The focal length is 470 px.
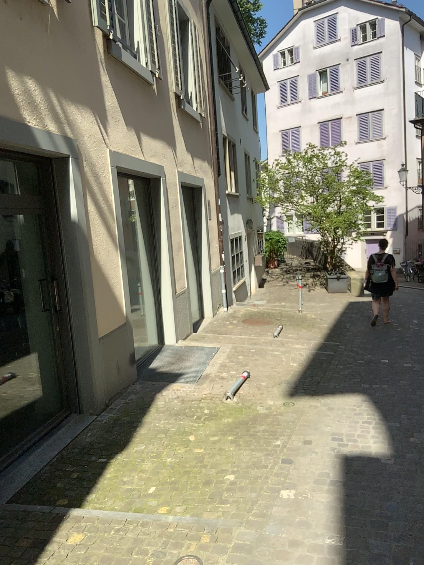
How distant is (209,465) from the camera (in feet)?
11.2

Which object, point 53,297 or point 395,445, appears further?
point 53,297

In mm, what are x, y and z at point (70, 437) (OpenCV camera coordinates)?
(-1244, 1367, 4129)

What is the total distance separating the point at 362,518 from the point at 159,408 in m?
2.52

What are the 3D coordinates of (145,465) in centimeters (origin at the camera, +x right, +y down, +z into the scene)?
(-50, 138, 352)

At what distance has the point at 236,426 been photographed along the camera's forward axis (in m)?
4.12

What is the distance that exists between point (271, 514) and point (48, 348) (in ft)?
9.21

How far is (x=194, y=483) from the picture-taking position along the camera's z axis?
125 inches

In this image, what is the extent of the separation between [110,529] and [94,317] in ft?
7.55

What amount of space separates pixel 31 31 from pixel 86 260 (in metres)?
1.96

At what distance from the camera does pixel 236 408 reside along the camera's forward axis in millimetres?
4559

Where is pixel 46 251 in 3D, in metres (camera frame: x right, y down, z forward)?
(-1.57, -0.28, 4.45)

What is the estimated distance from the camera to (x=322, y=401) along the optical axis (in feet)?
15.0

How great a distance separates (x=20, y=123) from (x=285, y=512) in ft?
10.8

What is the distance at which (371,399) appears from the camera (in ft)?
15.0

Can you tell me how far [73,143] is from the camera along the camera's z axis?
171 inches

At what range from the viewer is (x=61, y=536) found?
8.57ft

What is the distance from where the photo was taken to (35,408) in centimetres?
441

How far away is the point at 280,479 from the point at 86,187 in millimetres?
3132
